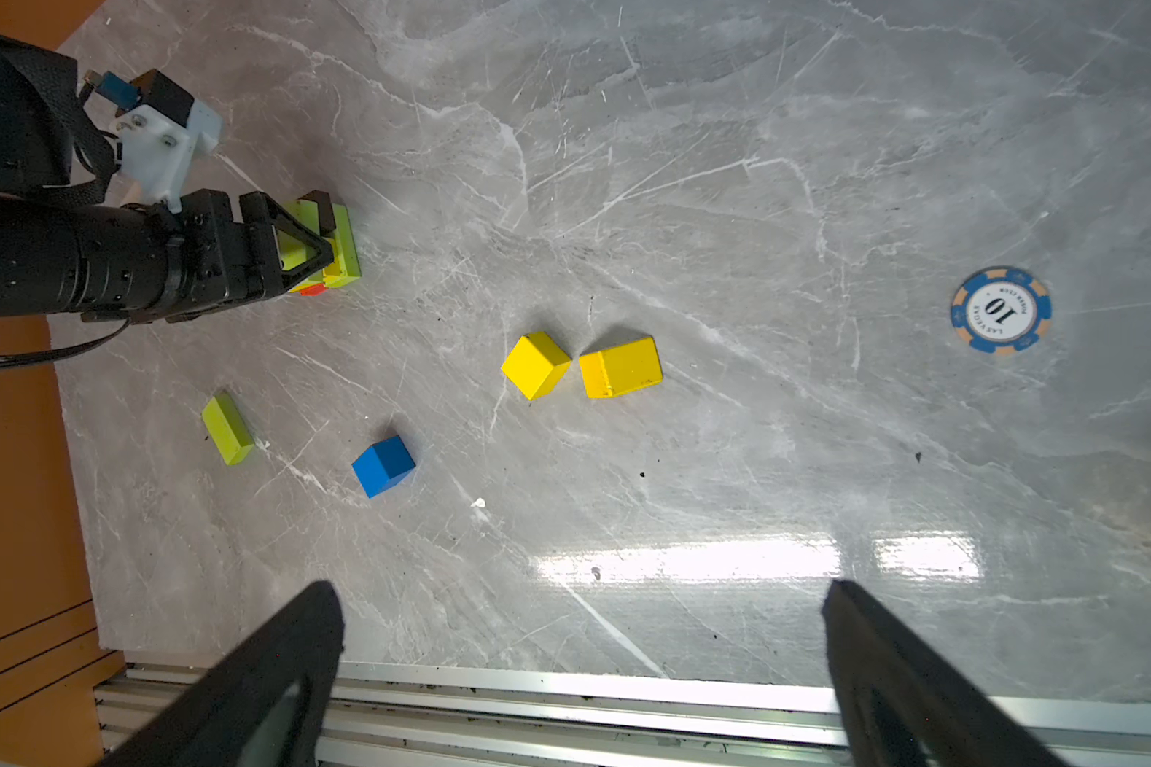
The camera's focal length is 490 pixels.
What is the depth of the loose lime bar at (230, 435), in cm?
46.2
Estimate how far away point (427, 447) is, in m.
0.400
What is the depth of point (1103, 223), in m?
0.231
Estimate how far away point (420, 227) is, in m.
0.393
